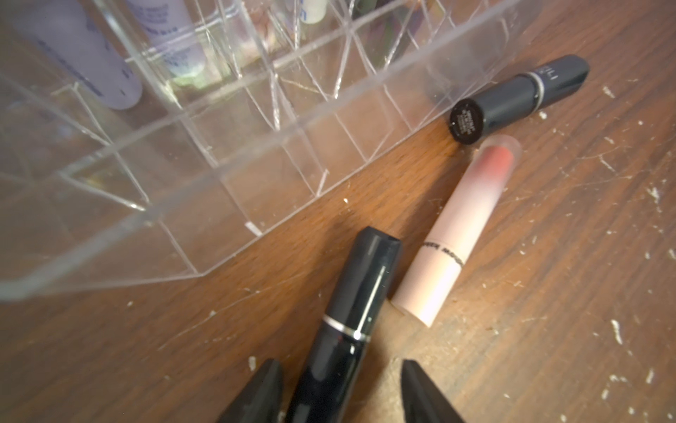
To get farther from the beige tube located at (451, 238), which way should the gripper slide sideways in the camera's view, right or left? left
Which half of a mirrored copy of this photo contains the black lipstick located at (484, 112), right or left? left
